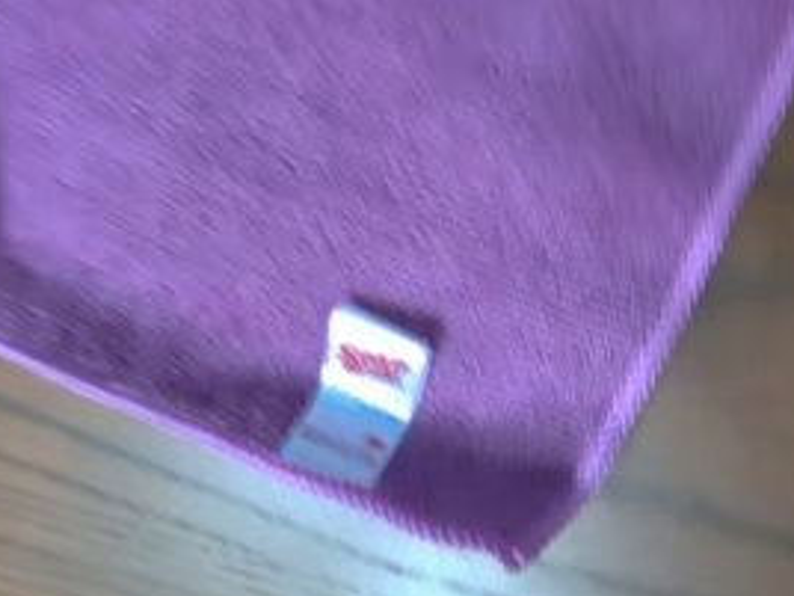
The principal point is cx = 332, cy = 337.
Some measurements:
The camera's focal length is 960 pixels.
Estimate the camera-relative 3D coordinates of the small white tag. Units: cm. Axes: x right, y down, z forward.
(0.3, 2.2, 20.8)
